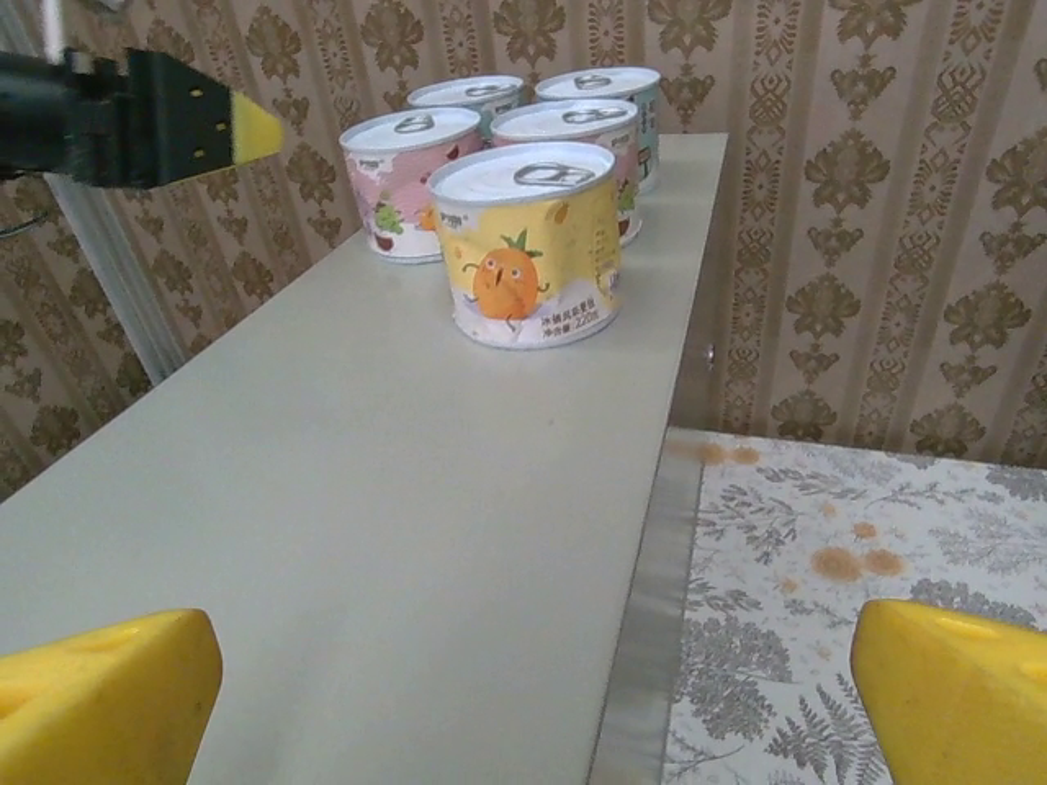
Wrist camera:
Sorting items by how far they are from the camera, closest first, does the light-blue can seen at column 627, row 82 come after the yellow can seen at column 525, row 211?
(a) no
(b) yes

b

Using pixel coordinates with the origin at the top-left corner, does the light-blue can seen at column 627, row 82 have a smaller x value than the pink can seen at column 395, row 151?
(a) no
(b) yes

a

If a printer prints this photo starting from its top edge, which of the yellow can seen at column 525, row 211 or the light-blue can seen at column 627, row 82 gets printed first?
(a) the light-blue can
(b) the yellow can

a

